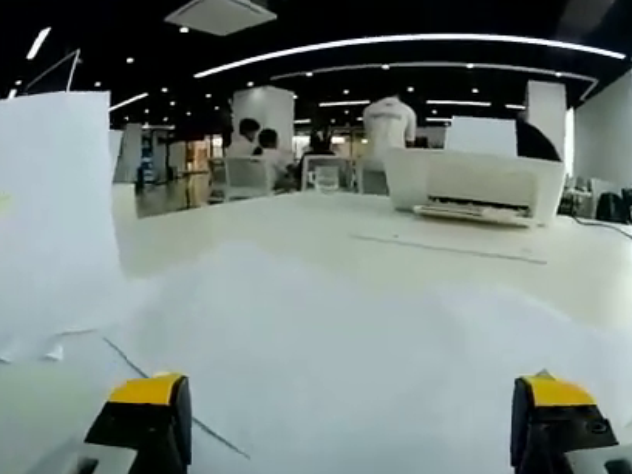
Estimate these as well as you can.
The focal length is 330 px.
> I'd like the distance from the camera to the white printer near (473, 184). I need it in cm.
Maybe 67.1 centimeters.
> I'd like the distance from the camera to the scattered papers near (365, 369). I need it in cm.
Maybe 17.3 centimeters.
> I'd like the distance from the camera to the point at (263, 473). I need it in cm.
Maybe 10.3 centimeters.
